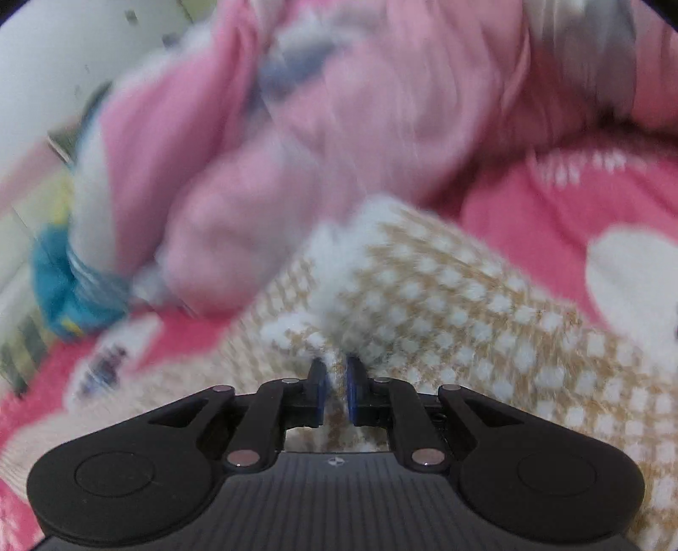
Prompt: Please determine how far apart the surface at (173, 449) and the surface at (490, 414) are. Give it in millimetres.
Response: Roughly 76 mm

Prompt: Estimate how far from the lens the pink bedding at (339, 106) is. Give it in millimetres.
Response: Roughly 192 mm

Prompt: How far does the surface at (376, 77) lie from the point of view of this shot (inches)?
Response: Roughly 7.4 in

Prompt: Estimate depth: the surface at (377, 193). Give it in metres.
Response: Roughly 0.195 m

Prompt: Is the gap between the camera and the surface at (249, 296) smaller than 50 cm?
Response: Yes

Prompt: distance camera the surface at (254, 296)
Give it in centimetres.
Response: Roughly 22.3 cm

